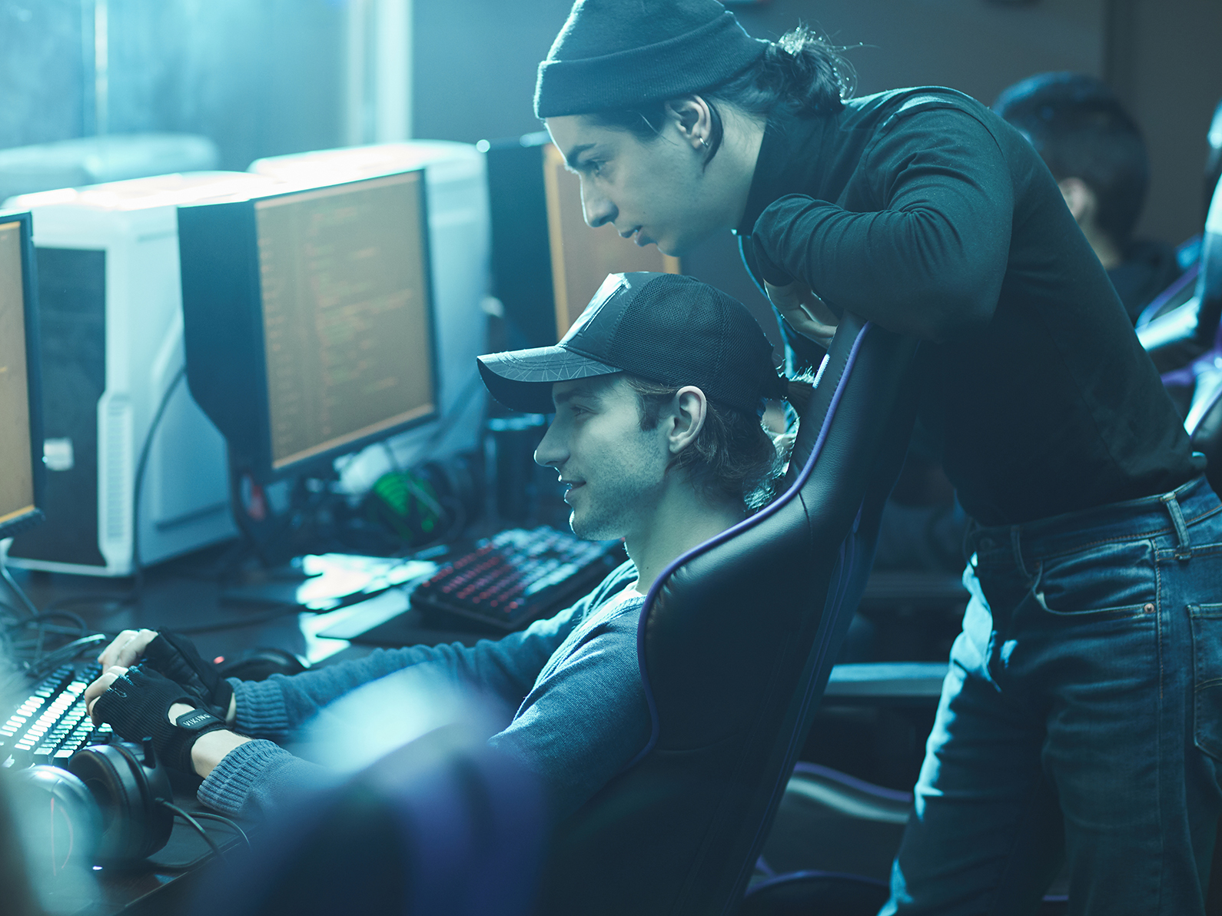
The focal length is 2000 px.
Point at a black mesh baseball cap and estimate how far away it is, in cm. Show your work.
Position in the image: (650, 346)
Edge pixels: (479, 357), (765, 340)
Size in pixels = √((765 - 479)² + (357 - 340)²) = 287 px
Physical size ≈ 27.0 cm
Depth = focal length · physical size / size in pixels = 2000 · 27.0 / 287 = 188.2 cm
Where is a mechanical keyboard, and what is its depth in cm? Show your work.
Position in the image: (517, 577)
Edge pixels: (412, 602), (622, 552)
Size in pixels = √((622 - 412)² + (602 - 552)²) = 216 px
Physical size ≈ 25.0 cm
Depth = focal length · physical size / size in pixels = 2000 · 25.0 / 216 = 231.5 cm
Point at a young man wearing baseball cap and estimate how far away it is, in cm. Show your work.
Position in the image: (576, 662)
Edge pixels: (204, 798), (771, 368)
Size in pixels = √((771 - 204)² + (798 - 368)²) = 712 px
Physical size ≈ 67.4 cm
Depth = focal length · physical size / size in pixels = 2000 · 67.4 / 712 = 189.3 cm
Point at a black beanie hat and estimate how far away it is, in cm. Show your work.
Position in the image: (642, 38)
Edge pixels: (536, 81), (722, 4)
Size in pixels = √((722 - 536)² + (81 - 4)²) = 201 px
Physical size ≈ 19.1 cm
Depth = focal length · physical size / size in pixels = 2000 · 19.1 / 201 = 190.0 cm
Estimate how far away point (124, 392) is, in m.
2.368
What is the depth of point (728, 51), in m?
1.905
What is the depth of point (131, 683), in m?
1.839
